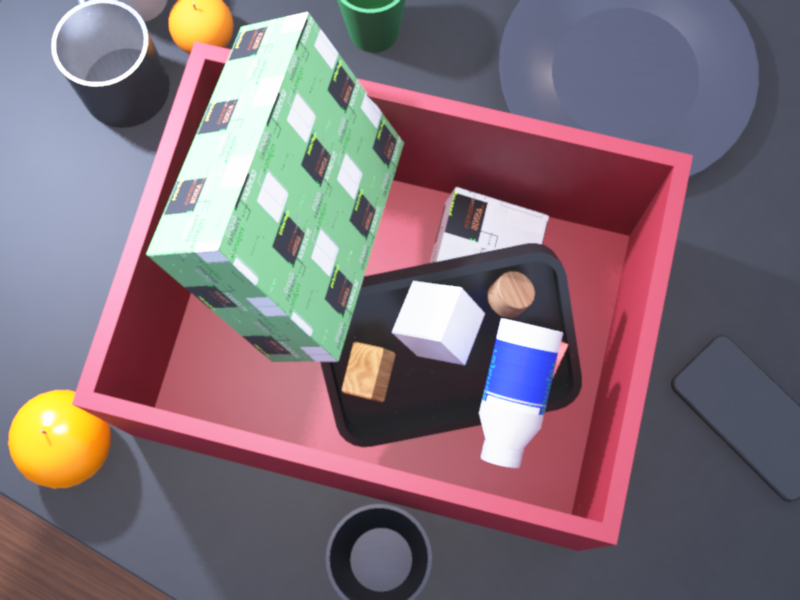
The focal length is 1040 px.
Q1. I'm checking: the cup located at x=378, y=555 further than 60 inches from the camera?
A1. No.

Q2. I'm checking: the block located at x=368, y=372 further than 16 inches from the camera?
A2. Yes.

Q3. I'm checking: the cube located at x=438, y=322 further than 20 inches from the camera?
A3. Yes.

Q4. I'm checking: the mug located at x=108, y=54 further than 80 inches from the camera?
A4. No.

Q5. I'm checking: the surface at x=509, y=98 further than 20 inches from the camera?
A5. Yes.

